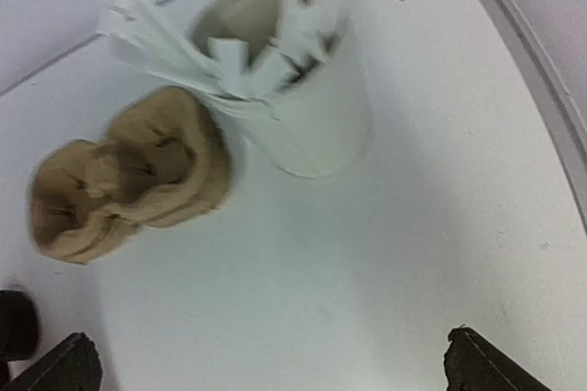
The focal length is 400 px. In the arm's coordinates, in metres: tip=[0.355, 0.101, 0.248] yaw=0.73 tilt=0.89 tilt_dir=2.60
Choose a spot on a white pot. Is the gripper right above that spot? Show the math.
White pot: pixel (299, 112)
Where the gripper would land: (371, 322)
Offset right in the picture ~ -0.018 m
Offset up in the picture ~ 0.126 m
Picture right, in the arm's axes = (cos(yaw), sin(yaw)) = (cos(0.73), sin(0.73)) = (0.745, 0.667)
Picture up, in the arm's axes = (-sin(yaw), cos(yaw)) = (-0.667, 0.745)
Move = offset right * picture right + offset up * picture up = -0.018 * (0.745, 0.667) + 0.126 * (-0.667, 0.745) = (-0.097, 0.082) m
Target = tip + move = (0.355, 0.101) + (-0.097, 0.082) = (0.258, 0.183) m
Distance to move = sqrt((-0.097)**2 + 0.082**2) = 0.127 m
Lined up (within 0.02 m)? 0.127 >= 0.02, so no
